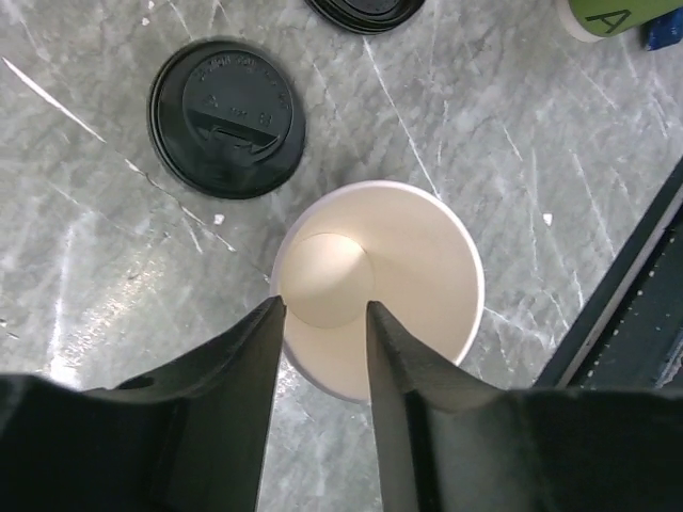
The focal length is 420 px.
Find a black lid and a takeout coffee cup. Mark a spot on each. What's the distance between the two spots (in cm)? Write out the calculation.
Black lid: at (227, 117), depth ≈ 23.7 cm
Takeout coffee cup: at (416, 267), depth ≈ 22.2 cm
Gap in the image plane ≈ 13.4 cm
Depth gap = 23.7 − 22.2 = 1.5 cm
Total distance = √(gap in the image plane² + depth gap²) = √(13.4² + 1.5²) = 13.5 cm
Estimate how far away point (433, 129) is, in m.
0.294
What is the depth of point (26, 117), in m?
0.224
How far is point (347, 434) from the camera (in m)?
0.277
